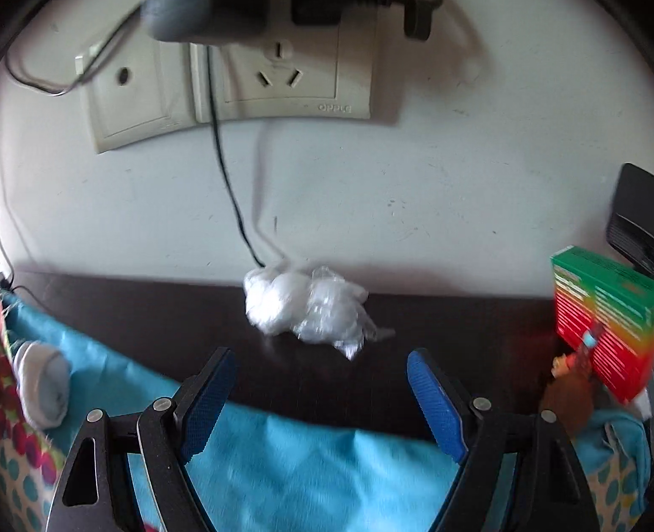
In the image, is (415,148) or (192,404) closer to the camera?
(192,404)

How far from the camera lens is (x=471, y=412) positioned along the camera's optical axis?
6.3 centimetres

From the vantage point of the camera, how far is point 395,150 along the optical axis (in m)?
0.155

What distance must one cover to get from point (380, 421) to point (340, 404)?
0.97 inches

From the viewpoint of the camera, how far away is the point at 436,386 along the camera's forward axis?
0.080 m

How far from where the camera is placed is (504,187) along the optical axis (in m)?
0.164

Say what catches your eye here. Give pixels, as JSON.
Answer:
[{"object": "crumpled plastic bag", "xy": [306, 308]}]

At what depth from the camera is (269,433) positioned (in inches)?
4.42

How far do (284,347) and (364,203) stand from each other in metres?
0.111

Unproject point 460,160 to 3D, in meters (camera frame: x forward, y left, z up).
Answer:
(0.158, -0.095, 0.076)

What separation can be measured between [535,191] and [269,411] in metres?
0.257

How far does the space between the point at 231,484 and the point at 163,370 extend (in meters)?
0.086

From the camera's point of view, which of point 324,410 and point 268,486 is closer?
point 268,486

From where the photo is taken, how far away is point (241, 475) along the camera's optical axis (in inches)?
3.71

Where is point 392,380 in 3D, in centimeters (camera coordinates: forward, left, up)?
(14.0, -3.9, -6.7)

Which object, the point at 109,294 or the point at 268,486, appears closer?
the point at 268,486

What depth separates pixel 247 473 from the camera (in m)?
0.095

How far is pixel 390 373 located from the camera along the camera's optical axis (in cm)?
14.3
